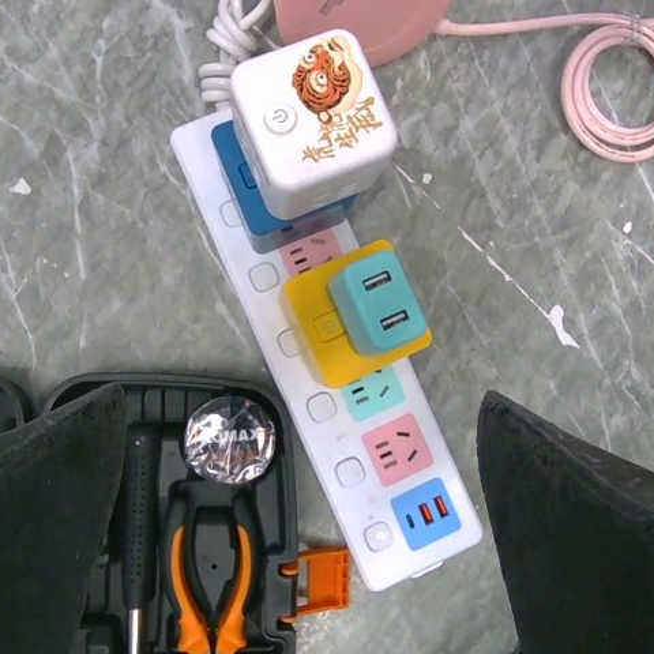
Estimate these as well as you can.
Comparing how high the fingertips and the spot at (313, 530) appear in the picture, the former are higher.
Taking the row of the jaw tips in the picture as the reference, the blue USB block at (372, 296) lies above it.
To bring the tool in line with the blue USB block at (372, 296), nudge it right.
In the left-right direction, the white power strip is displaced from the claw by 4.3cm right.
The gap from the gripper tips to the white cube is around 12.7cm.
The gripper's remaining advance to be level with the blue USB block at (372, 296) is 8.7cm.
